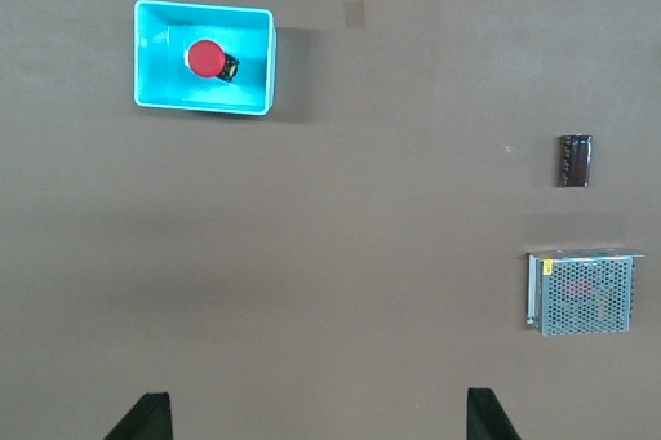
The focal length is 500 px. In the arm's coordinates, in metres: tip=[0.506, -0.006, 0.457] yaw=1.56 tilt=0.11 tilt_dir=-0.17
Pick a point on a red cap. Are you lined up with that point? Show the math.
Red cap: at (208, 60)
Spot straight below the gripper: (351, 191)
Error right in the picture ≈ -0.144 m
Error up in the picture ≈ 0.153 m
Picture right, in the arm's axes = (cos(yaw), sin(yaw)) = (cos(1.56), sin(1.56)) = (0.011, 1.000)
Picture up, in the arm's axes = (-sin(yaw), cos(yaw)) = (-1.000, 0.011)
Move = error right × picture right + error up × picture up = -0.144 × (0.011, 1.000) + 0.153 × (-1.000, 0.011) = (-0.155, -0.142) m
New position = tip + move = (0.506, -0.006) + (-0.155, -0.142) = (0.351, -0.148) m
Distance to move = √((-0.155)² + (-0.142)²) = 0.210 m
Lined up (within 0.02 m)? 0.210 ≥ 0.02, so no
